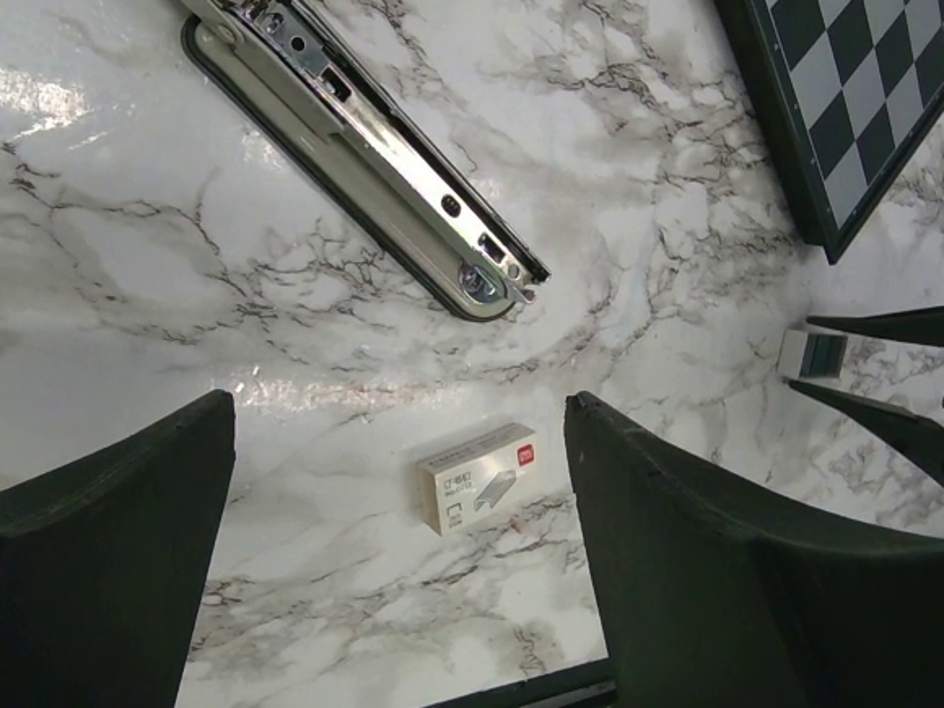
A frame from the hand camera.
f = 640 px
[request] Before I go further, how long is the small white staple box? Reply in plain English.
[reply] The estimated length of the small white staple box is 5.5 cm.
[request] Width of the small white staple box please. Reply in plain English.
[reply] The width of the small white staple box is 3.1 cm.
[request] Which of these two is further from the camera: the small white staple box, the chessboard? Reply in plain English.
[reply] Of the small white staple box and the chessboard, the more remote from the camera is the chessboard.
